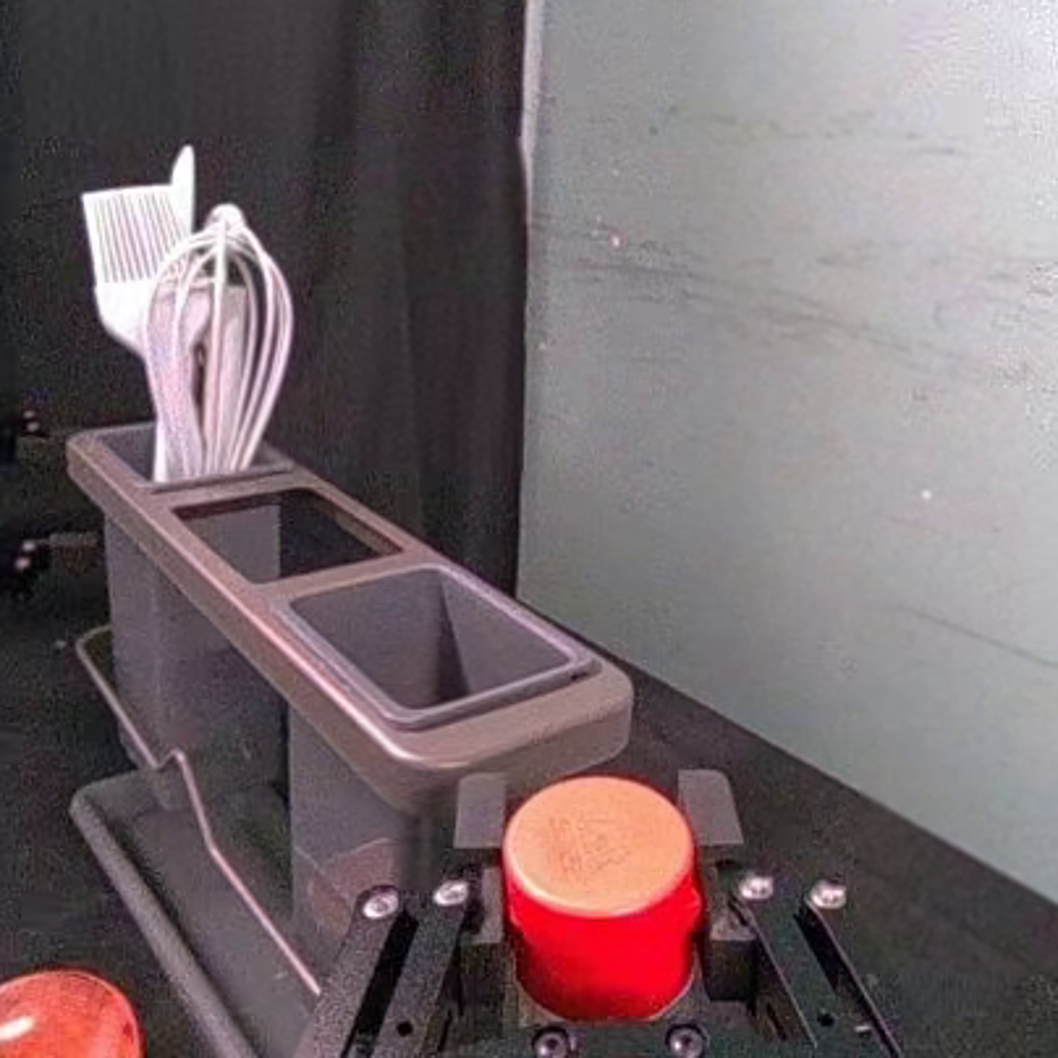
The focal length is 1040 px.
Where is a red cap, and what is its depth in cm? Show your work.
Location: (595, 849)
Endpoints: (508, 908), (695, 890)
Apparent size = √((695 - 508)² + (908 - 890)²) = 188 px
True size ≈ 2.4 cm
Depth = focal length · true size / apparent size = 1040 · 2.4 / 188 = 13.3 cm
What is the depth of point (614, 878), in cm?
12.8
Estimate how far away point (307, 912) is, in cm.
26.3
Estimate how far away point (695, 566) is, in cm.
91.1
